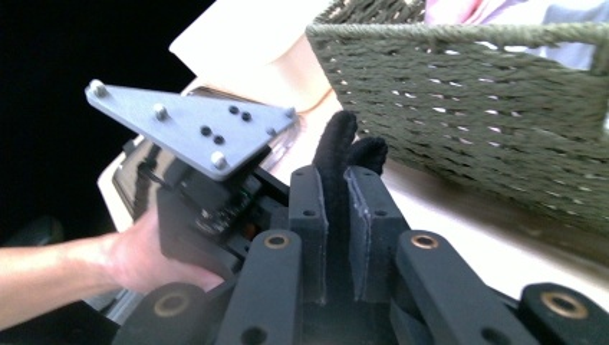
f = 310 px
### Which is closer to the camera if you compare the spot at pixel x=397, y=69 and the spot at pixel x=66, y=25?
the spot at pixel x=397, y=69

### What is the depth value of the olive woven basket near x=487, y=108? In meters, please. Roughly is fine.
0.14 m

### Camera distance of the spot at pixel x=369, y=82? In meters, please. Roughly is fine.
0.19 m

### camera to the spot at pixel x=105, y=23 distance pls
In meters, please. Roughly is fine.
1.09 m

